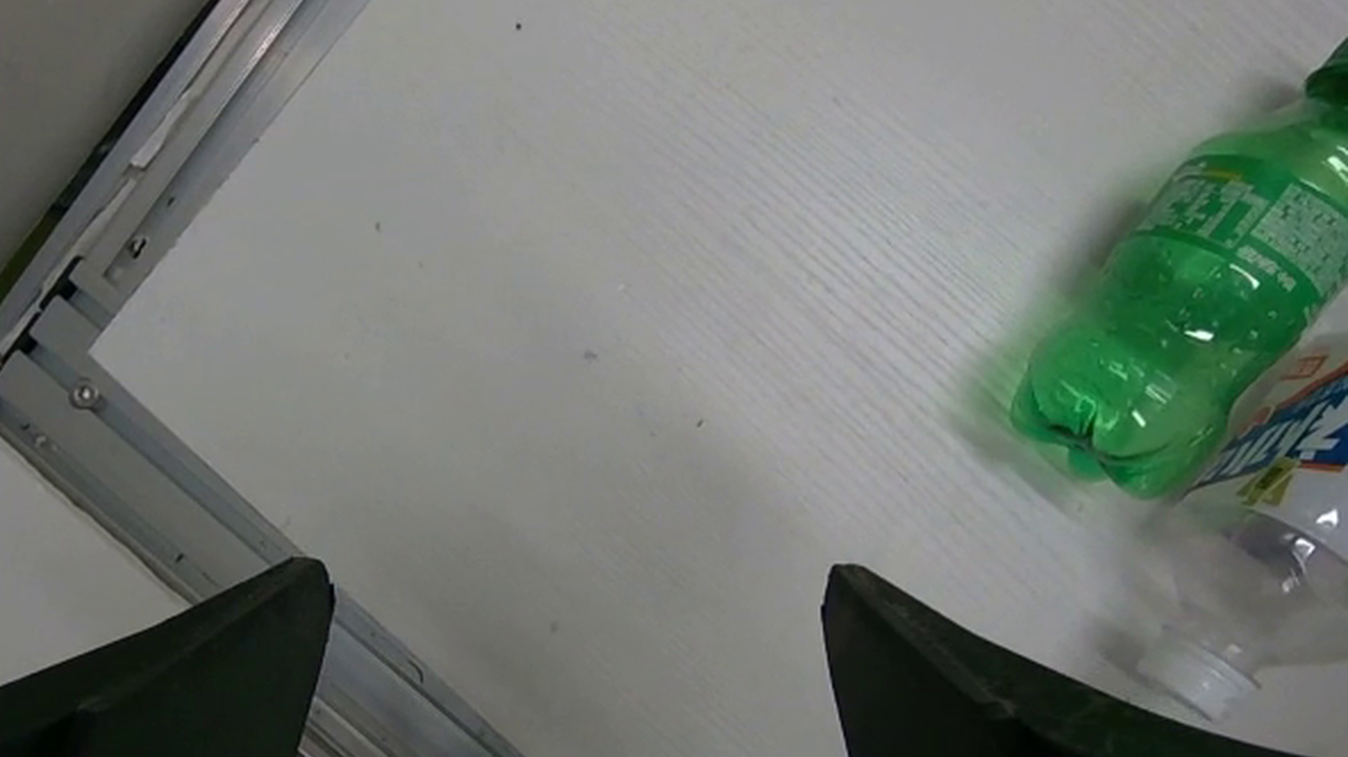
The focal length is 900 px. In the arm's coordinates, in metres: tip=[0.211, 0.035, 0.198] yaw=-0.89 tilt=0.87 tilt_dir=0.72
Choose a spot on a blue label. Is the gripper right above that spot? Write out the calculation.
Blue label: pixel (1305, 433)
Where the gripper would land: (615, 515)
Offset right in the picture ≈ 0.217 m
Offset up in the picture ≈ 0.030 m
Picture right, in the arm's axes = (cos(yaw), sin(yaw)) = (cos(-0.89), sin(-0.89)) = (0.629, -0.777)
Picture up, in the arm's axes = (-sin(yaw), cos(yaw)) = (0.777, 0.629)
Move = offset right · picture right + offset up · picture up = 0.217 · (0.629, -0.777) + 0.030 · (0.777, 0.629) = (0.160, -0.150) m
Target = tip + move = (0.211, 0.035) + (0.160, -0.150) = (0.371, -0.115) m
Distance to move = √(0.160² + (-0.150)²) = 0.219 m
Lined up (within 0.02 m)? 0.219 ≥ 0.02, so no
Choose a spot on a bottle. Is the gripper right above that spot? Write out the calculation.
Bottle: pixel (1235, 258)
Where the gripper would land: (615, 515)
Offset right in the picture ≈ 0.185 m
Offset up in the picture ≈ 0.081 m
Picture right, in the arm's axes = (cos(yaw), sin(yaw)) = (cos(-0.89), sin(-0.89)) = (0.629, -0.777)
Picture up, in the arm's axes = (-sin(yaw), cos(yaw)) = (0.777, 0.629)
Move = offset right · picture right + offset up · picture up = 0.185 · (0.629, -0.777) + 0.081 · (0.777, 0.629) = (0.179, -0.093) m
Target = tip + move = (0.211, 0.035) + (0.179, -0.093) = (0.390, -0.058) m
Distance to move = √(0.179² + (-0.093)²) = 0.202 m
Lined up (within 0.02 m)? 0.202 ≥ 0.02, so no
